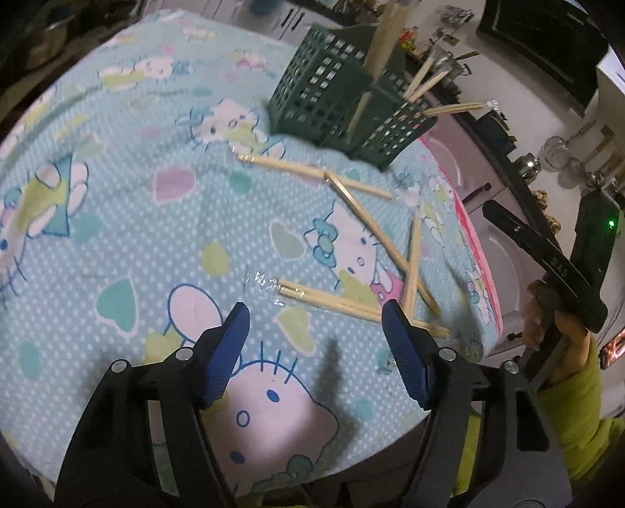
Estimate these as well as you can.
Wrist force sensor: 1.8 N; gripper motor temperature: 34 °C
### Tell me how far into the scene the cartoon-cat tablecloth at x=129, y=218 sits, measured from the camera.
approx. 11.4 centimeters

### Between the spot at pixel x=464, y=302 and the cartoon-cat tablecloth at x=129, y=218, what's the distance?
approx. 36.7 centimeters

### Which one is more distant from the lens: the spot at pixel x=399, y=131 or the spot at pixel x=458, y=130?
the spot at pixel x=458, y=130

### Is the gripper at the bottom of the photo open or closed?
The gripper is open.

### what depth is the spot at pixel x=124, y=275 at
approx. 10.0 centimeters

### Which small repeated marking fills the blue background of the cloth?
White polka dots

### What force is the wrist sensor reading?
1.8 N

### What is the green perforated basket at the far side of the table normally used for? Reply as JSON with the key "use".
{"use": "holding or storing small items"}

